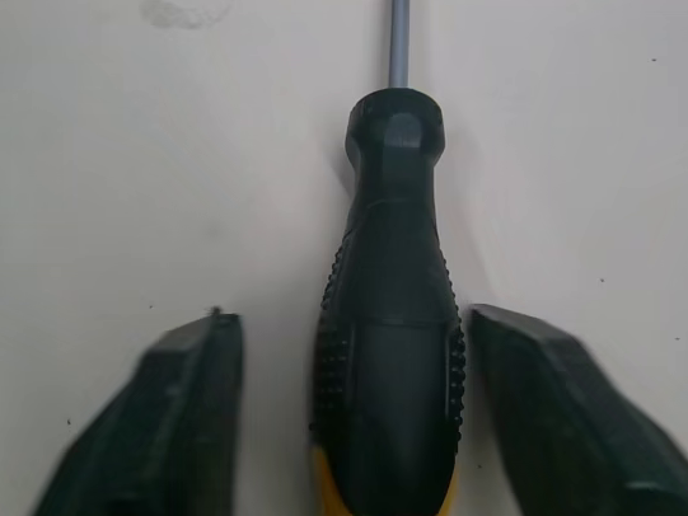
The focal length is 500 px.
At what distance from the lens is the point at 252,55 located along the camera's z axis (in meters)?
0.125

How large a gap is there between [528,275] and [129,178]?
89 mm

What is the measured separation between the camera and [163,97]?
0.396 ft

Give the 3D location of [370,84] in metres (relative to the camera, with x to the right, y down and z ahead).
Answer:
(0.006, -0.041, 0.120)

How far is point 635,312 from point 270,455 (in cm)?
7.5

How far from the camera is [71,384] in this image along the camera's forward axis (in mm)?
94

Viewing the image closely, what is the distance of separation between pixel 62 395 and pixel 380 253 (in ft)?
0.218

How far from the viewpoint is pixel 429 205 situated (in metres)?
0.095

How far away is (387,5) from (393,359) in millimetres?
94

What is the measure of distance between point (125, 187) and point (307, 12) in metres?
0.064

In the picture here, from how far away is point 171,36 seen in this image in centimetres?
12.8

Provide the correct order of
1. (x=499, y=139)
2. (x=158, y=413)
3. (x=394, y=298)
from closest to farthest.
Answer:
(x=158, y=413) → (x=394, y=298) → (x=499, y=139)

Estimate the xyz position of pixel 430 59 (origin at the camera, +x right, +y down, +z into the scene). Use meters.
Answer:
(0.021, -0.048, 0.122)

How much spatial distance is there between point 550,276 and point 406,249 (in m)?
0.033

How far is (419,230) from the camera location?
9.2 cm

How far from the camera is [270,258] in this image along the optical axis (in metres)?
0.104

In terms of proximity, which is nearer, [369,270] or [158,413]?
[158,413]

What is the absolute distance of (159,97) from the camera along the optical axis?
0.121 m

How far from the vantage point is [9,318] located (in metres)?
0.099

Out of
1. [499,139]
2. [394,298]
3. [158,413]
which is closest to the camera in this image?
[158,413]

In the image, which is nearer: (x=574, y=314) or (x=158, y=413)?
(x=158, y=413)

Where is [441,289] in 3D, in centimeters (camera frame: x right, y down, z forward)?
(1.7, 0.5, 8.7)

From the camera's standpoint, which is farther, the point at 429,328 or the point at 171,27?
the point at 171,27
